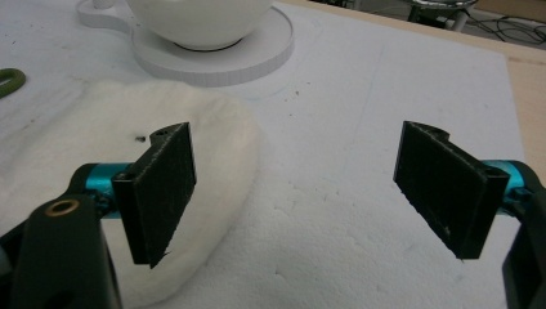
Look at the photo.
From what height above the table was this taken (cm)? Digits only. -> 15.2
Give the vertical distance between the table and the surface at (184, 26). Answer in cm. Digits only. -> 4.7
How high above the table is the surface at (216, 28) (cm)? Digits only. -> 4.4
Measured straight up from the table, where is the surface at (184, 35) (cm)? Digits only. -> 3.8
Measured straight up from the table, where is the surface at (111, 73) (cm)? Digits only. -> 0.0
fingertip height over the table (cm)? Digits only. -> 6.3
